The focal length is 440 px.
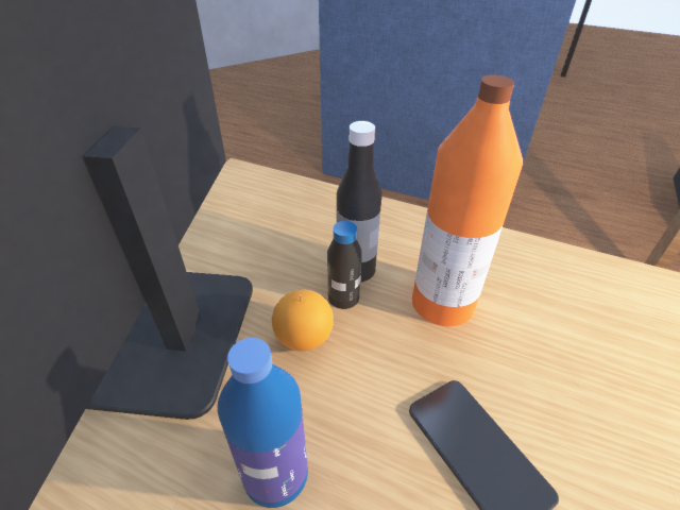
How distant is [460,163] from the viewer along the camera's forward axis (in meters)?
0.441

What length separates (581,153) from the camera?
7.211 feet

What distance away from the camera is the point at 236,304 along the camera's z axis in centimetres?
60.5

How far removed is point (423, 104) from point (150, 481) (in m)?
1.512

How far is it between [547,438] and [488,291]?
0.217 metres

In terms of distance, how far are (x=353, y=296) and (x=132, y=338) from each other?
0.949ft

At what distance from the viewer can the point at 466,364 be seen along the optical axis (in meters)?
0.548

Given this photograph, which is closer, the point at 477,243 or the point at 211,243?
the point at 477,243

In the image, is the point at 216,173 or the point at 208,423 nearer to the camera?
the point at 208,423

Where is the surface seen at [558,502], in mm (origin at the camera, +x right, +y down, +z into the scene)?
(211, 239, 426)

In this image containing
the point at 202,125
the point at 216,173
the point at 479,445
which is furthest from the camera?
the point at 216,173

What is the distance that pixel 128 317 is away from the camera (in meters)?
0.457

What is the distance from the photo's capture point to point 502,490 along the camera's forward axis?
43.2cm

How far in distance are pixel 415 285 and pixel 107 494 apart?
417 mm

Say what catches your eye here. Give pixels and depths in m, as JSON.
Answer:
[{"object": "bottle", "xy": [264, 425], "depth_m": 0.328}, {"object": "phone", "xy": [480, 452], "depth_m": 0.460}]

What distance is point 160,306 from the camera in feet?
1.615

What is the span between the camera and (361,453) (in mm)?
466

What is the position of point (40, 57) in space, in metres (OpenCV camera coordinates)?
(-0.214, -0.141, 0.316)
